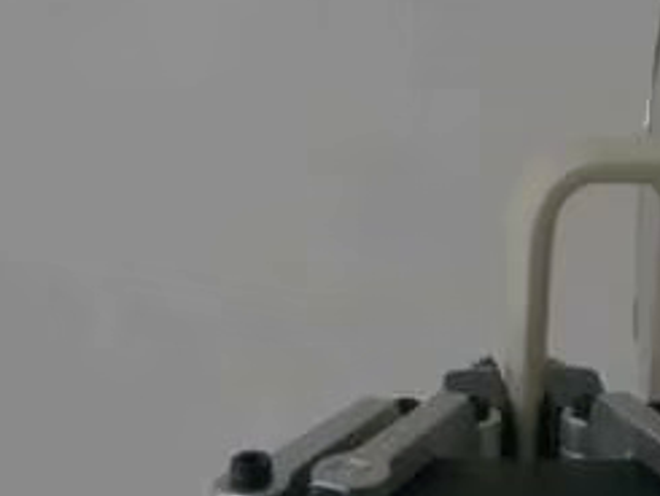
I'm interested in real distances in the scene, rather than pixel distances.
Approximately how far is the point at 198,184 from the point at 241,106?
69 mm

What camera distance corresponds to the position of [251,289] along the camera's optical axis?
2.170 feet

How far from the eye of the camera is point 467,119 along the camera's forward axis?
0.556 meters

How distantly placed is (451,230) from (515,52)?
132mm

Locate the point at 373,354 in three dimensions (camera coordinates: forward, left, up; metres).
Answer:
(0.661, -0.034, -0.076)

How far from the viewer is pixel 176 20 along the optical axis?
578mm

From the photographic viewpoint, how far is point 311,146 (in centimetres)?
59.4

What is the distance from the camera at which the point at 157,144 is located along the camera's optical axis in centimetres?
62.4

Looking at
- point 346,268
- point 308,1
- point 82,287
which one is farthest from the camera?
point 82,287

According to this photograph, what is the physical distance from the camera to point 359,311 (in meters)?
0.647

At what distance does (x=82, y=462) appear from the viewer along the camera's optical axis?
783 mm

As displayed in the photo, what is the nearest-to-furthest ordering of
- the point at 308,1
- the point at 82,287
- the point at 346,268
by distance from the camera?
the point at 308,1
the point at 346,268
the point at 82,287

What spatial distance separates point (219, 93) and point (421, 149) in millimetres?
137

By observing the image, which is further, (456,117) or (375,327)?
(375,327)

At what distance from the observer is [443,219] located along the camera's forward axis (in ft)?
1.949

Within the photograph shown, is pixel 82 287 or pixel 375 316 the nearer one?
pixel 375 316

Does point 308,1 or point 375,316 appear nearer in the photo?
point 308,1

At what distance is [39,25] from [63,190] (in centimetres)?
11.8

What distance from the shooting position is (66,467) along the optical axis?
792mm

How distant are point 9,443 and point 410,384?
34.8cm

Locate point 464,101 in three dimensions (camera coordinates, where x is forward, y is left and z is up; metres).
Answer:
(0.551, -0.085, 0.093)

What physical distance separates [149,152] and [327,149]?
12.5 centimetres

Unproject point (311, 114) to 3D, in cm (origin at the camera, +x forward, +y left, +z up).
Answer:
(58.3, 1.1, 8.7)
